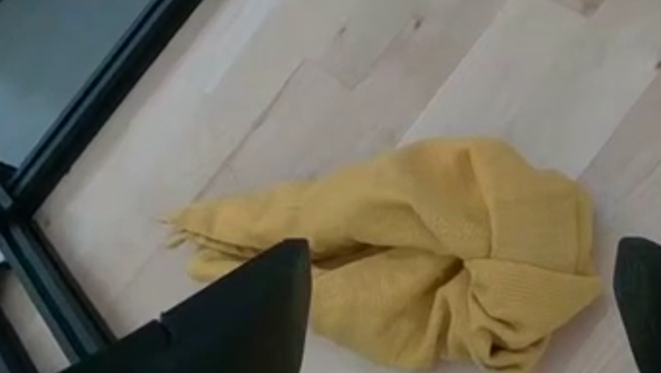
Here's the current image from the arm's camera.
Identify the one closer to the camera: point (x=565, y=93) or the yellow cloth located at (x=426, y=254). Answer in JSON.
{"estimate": "yellow cloth located at (x=426, y=254)"}

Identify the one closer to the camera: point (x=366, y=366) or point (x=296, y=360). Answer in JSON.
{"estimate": "point (x=296, y=360)"}

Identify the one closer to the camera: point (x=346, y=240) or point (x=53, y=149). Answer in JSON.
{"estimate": "point (x=346, y=240)"}

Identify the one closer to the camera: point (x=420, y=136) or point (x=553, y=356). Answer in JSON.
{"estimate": "point (x=553, y=356)"}

